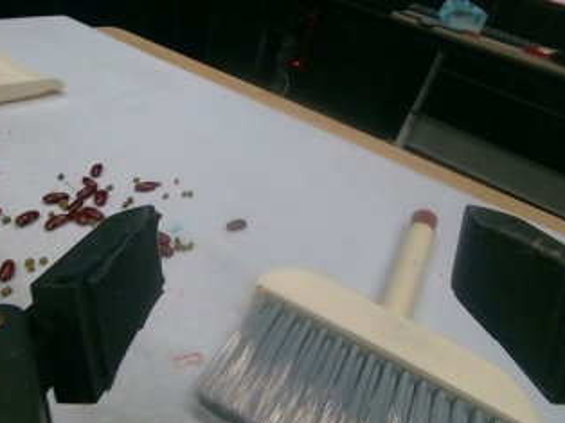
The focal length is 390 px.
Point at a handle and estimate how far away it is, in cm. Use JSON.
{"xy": [411, 263], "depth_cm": 28.8}
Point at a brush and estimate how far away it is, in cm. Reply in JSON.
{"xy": [328, 364], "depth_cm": 20.1}
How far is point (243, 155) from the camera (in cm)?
38.9
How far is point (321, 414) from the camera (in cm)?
17.9
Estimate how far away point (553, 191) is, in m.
1.447
